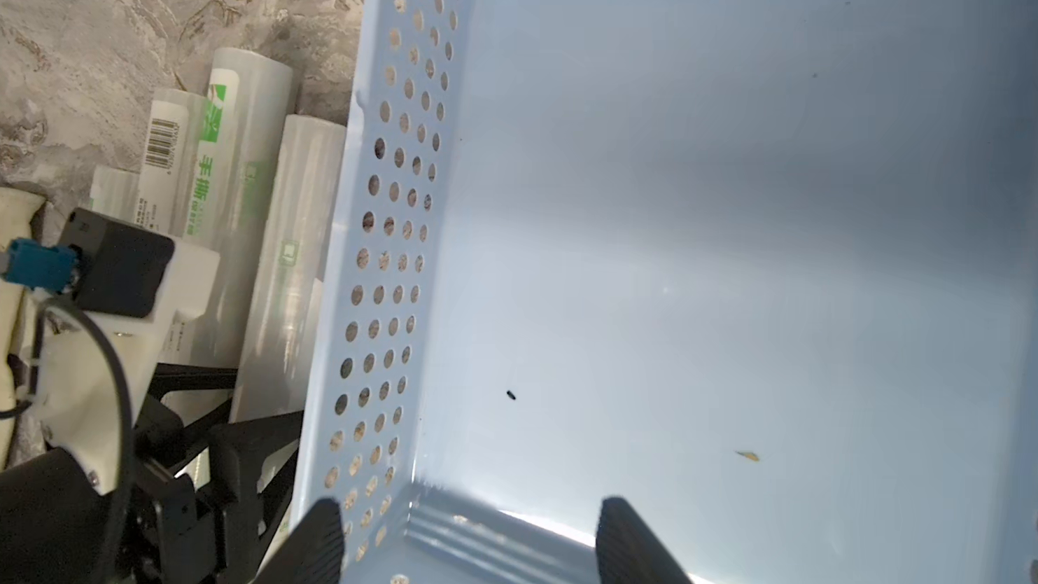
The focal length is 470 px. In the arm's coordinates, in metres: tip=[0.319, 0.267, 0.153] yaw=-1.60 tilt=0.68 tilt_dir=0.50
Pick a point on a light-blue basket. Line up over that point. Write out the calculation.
Light-blue basket: pixel (749, 258)
Spot straight below the gripper: (586, 406)
Gap right in the image ≈ 0.070 m
Gap up in the image ≈ 0.064 m
Image right, in the arm's axes = (cos(yaw), sin(yaw)) = (cos(-1.60), sin(-1.60)) = (-0.029, -1.000)
Image up, in the arm's axes = (-sin(yaw), cos(yaw)) = (1.000, -0.029)
Move = gap right × image right + gap up × image up = 0.070 × (-0.029, -1.000) + 0.064 × (1.000, -0.029) = (0.062, -0.072) m
Target = tip + move = (0.319, 0.267) + (0.062, -0.072) = (0.381, 0.195) m
Distance to move = √(0.062² + (-0.072)²) = 0.095 m
Lined up already (within 0.02 m)? 0.095 ≥ 0.02, so no
